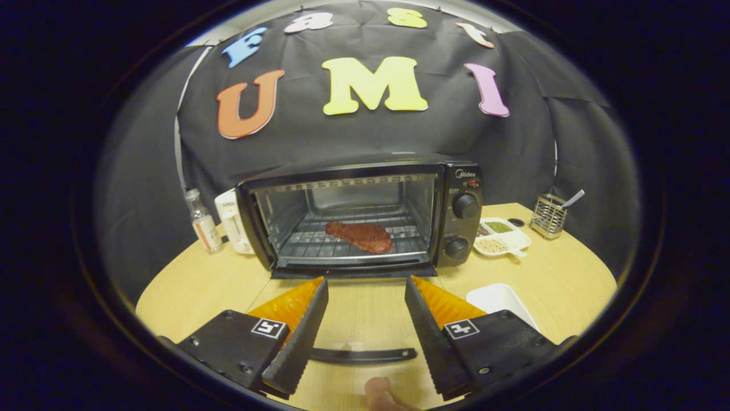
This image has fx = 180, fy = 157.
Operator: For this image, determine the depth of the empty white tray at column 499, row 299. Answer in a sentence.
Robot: The empty white tray at column 499, row 299 appears at a camera distance of 16.0 centimetres.
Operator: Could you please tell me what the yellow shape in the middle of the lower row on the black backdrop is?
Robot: It is a large letter M.
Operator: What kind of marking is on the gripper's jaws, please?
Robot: Black-and-white square markers.
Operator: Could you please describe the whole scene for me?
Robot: A two-jawed gripper with orange and black fingers faces a black toaster oven on a light wooden table, with a reddish-brown piece of food on the rack inside. A bottle and a white object stand to the left, while white dishes and a metal basket sit to the right. Behind them, a black cloth backdrop carries large colourful letters.
